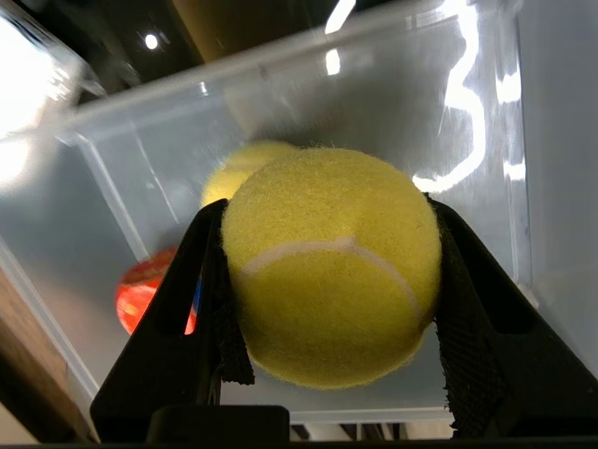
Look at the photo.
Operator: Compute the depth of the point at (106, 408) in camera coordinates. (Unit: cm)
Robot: 7
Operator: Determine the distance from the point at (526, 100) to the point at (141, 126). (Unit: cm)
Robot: 19
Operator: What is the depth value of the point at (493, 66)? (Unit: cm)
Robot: 18
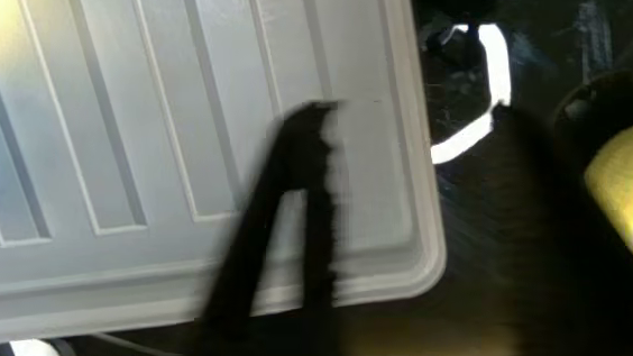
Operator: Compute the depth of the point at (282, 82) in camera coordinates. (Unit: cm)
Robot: 21
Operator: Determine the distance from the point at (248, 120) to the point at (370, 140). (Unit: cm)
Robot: 4
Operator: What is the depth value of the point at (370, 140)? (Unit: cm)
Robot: 21
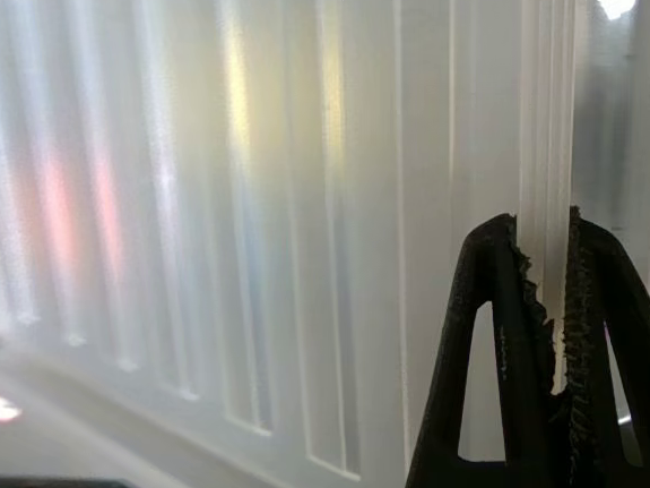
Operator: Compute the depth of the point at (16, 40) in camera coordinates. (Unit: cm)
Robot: 27
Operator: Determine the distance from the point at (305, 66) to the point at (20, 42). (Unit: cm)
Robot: 13
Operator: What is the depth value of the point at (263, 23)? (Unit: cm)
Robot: 20
